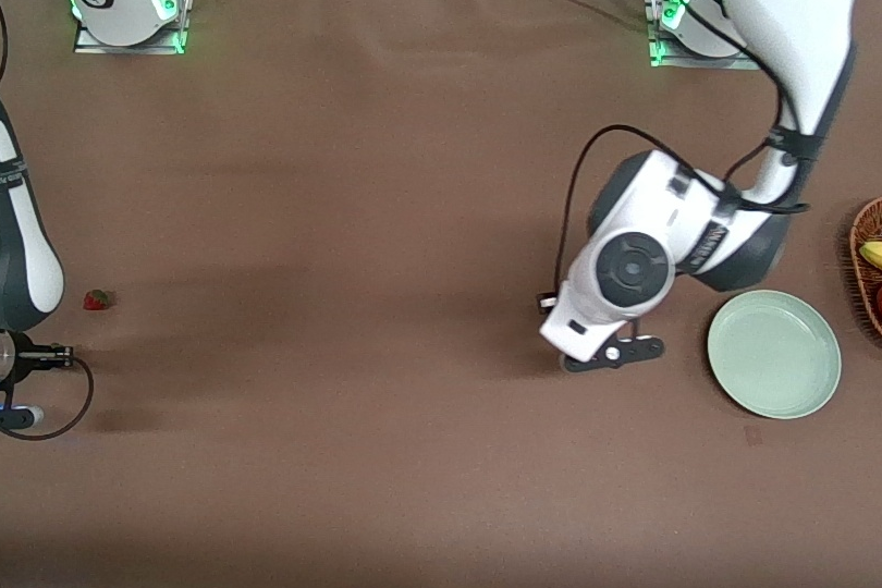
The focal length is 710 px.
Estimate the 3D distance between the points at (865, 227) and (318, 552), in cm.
97.6
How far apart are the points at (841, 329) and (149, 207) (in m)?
1.105
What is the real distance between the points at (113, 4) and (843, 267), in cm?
125.8
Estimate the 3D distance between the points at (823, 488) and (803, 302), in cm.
27.8
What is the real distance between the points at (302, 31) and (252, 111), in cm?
18.0
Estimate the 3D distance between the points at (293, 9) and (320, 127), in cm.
25.1
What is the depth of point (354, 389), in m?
1.065
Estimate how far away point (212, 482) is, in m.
1.020
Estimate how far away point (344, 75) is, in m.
1.233
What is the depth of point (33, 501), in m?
1.006
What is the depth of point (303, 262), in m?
1.129
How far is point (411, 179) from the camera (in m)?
1.177
